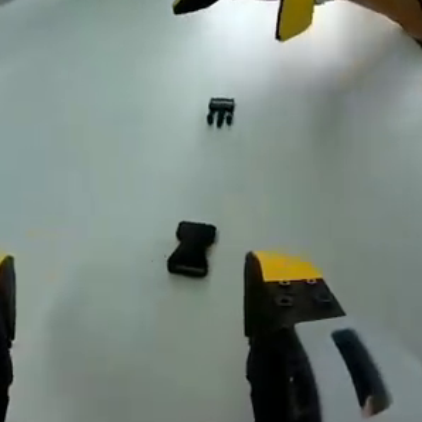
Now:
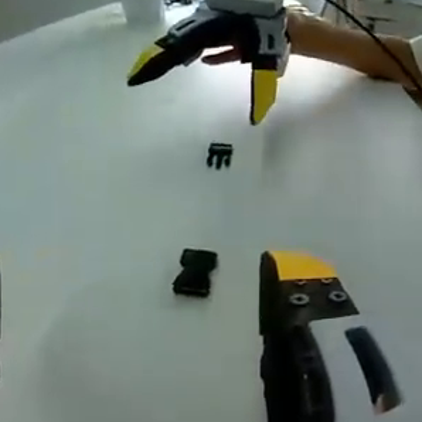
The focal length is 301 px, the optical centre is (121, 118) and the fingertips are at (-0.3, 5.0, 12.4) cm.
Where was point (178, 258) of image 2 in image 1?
[174, 231]
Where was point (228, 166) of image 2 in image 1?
[230, 124]
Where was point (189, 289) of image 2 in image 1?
[185, 268]
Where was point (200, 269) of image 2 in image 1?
[197, 244]
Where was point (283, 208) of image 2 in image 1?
[288, 175]
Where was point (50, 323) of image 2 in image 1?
[46, 309]
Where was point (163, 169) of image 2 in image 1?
[163, 131]
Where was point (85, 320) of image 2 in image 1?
[80, 303]
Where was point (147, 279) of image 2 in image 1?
[144, 256]
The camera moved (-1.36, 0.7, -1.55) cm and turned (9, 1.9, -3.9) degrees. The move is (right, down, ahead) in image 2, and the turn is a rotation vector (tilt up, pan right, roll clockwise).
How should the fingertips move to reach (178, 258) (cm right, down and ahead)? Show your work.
In image 1: (174, 231)
Lens distortion: too large to triangulate
Estimated depth ≈ 16.1 cm
Right of the camera ≈ 3.4 cm
Down from the camera ≈ 8.2 cm
From the fingertips = (right, down, depth) − fingertips = (3.4, 8.2, 16.1) − (-0.3, 5.0, 12.4) = (3.7, 3.2, 3.7) cm
Would closing now pinch that exact spot? no
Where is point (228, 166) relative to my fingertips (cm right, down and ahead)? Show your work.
In image 1: (230, 124)
Lens distortion: too large to triangulate
Estimated depth ≈ 23.1 cm
Right of the camera ≈ 8.7 cm
Down from the camera ≈ 3.9 cm
From the fingertips = (right, down, depth) − fingertips = (8.7, 3.9, 23.1) − (-0.3, 5.0, 12.4) = (9.0, -1.1, 10.7) cm
Would closing now pinch that exact spot? no
